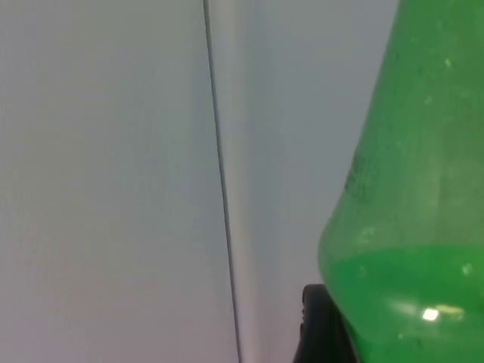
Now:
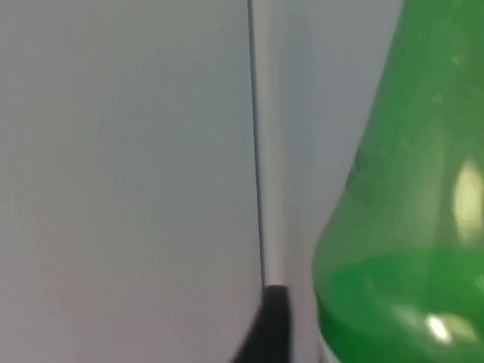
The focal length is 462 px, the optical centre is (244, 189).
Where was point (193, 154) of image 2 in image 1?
[180, 307]
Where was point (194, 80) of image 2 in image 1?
[180, 252]
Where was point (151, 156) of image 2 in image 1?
[146, 315]
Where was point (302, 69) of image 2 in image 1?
[266, 226]
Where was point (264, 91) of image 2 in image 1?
[236, 248]
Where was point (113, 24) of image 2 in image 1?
[117, 228]
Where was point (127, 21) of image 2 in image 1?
[128, 223]
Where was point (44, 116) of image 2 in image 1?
[65, 304]
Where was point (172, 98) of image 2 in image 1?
[163, 269]
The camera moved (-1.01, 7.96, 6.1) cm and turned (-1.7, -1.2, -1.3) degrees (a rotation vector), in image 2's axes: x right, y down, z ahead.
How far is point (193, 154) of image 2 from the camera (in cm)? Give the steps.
Match in image 1: (180, 307)
Lens distortion: small
Without the rotation = (180, 307) rotated by (1.7, 1.2, 1.3) degrees = (188, 291)
Shift in y = 291 - 154 = 137 px
Pixels from centre = 291 - 189 = 102 px
Depth = (focal length · move down - pixels from centre · move ahead) / shift = (462 · 7.96 - 102 · 6.1) / 137 = (3677.52 - 622.2) / 137 = 3055.32 / 137 = 22.3 cm
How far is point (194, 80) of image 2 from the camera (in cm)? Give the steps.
Match in image 1: (180, 252)
Lens distortion: small
Without the rotation = (180, 252) rotated by (1.7, 1.2, 1.3) degrees = (189, 237)
Shift in y = 237 - 80 = 157 px
Pixels from centre = 237 - 189 = 48 px
Depth = (focal length · move down - pixels from centre · move ahead) / shift = (462 · 7.96 - 48 · 6.1) / 157 = (3677.52 - 292.8) / 157 = 3384.72 / 157 = 21.6 cm
